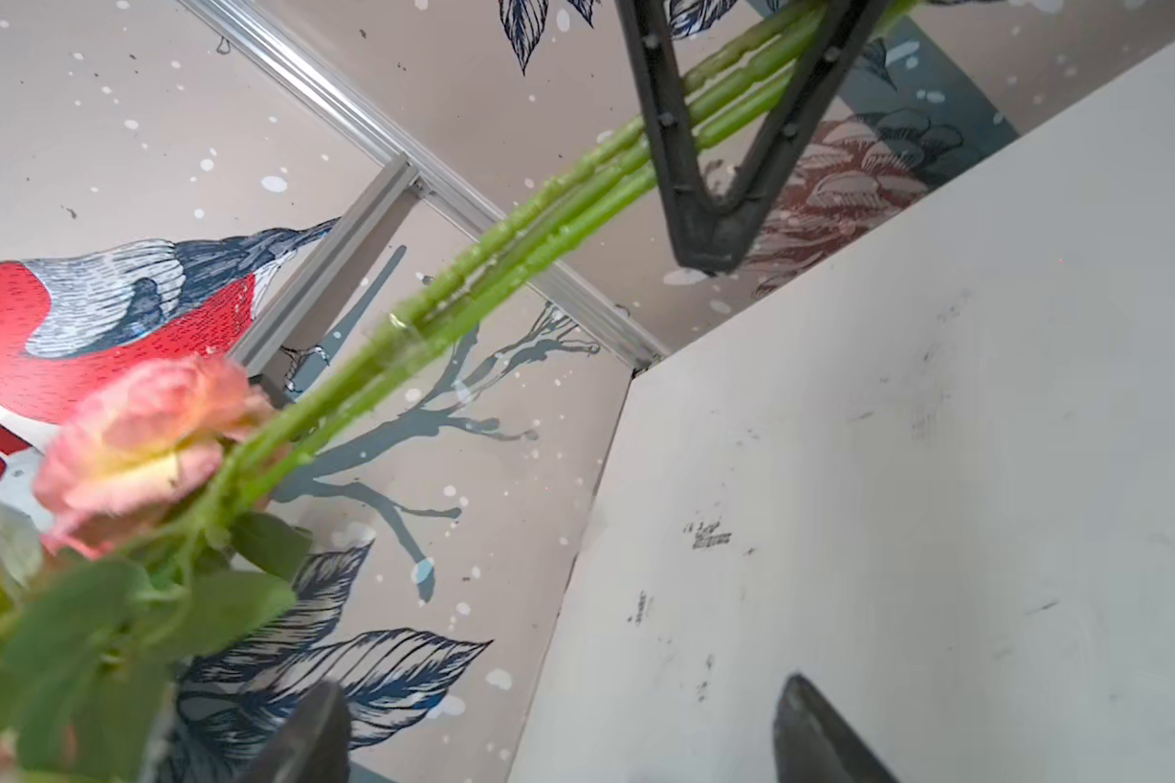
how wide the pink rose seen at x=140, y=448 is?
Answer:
Roughly 4.4 centimeters
